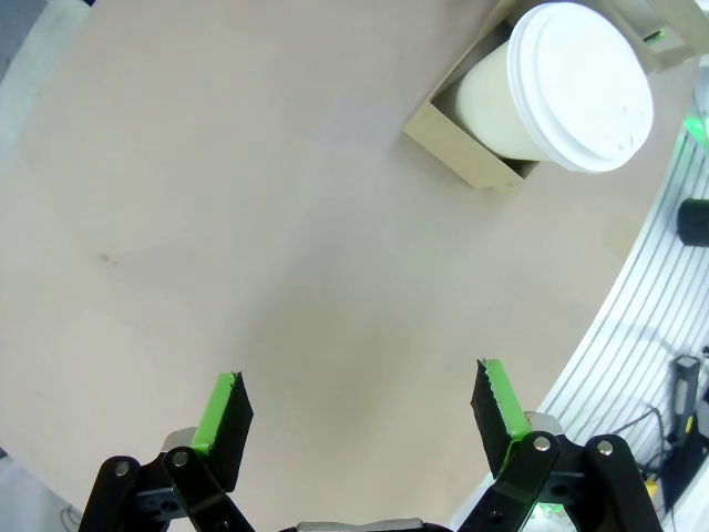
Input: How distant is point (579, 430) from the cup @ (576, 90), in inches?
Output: 21.4 in.
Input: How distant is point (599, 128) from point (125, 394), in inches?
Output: 16.7 in.
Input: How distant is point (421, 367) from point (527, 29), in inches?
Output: 11.0 in.
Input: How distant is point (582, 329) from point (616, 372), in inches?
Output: 9.6 in.
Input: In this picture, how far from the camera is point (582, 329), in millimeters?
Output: 356 mm.
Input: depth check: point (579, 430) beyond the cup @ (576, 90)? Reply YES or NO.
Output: YES.
